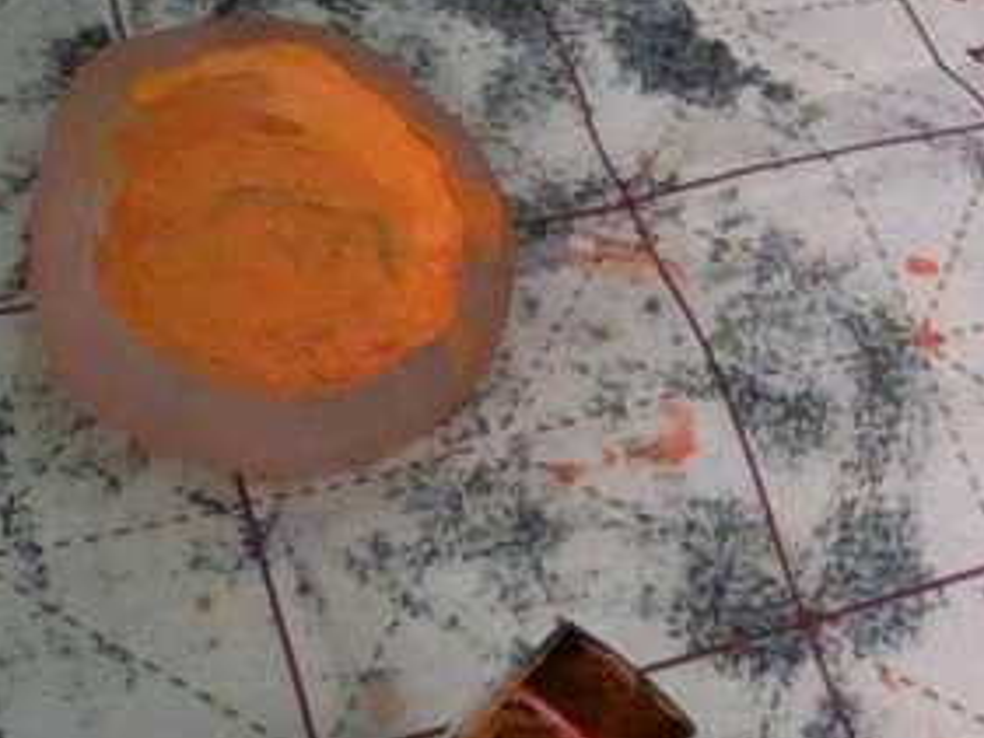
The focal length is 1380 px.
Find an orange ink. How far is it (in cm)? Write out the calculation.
Location: (285, 236)
Edges: (110, 174), (459, 264)
Span in pixels = √((459 - 110)² + (264 - 174)²) = 360 px
True span ≈ 6.9 cm
Depth = focal length · true span / span in pixels = 1380 · 6.9 / 360 = 26.4 cm
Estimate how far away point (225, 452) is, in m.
0.251
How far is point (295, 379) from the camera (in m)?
0.252
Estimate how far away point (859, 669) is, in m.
0.265
